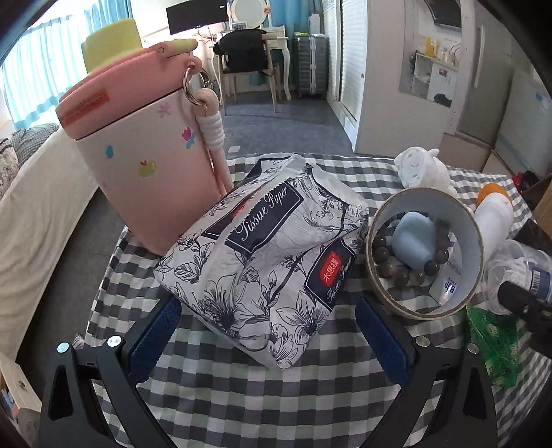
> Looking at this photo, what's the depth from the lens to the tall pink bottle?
93 mm
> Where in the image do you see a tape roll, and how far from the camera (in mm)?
<424, 251>, 114 mm
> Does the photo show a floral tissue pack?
yes
